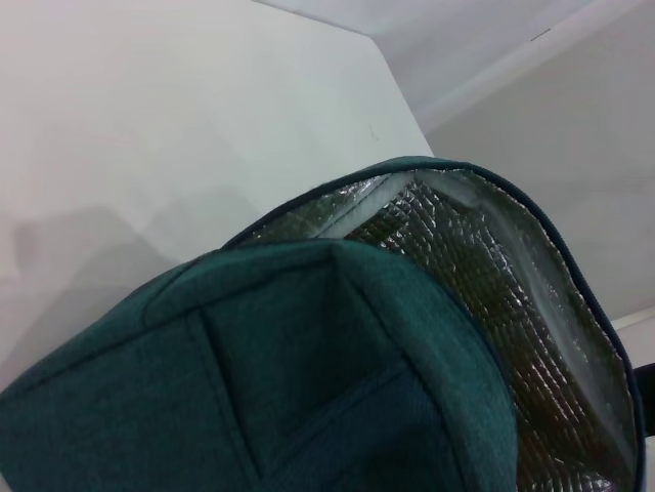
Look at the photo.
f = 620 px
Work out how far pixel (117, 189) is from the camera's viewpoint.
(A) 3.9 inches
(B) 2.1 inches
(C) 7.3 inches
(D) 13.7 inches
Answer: D
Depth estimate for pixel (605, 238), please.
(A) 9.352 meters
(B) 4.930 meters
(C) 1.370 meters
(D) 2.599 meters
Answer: C
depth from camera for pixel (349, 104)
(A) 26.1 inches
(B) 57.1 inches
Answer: A
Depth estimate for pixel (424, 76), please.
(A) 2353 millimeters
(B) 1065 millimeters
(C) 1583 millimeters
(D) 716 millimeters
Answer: B
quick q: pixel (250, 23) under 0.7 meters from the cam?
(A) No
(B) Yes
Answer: B
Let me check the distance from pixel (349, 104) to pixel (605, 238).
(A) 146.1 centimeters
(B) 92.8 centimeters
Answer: B
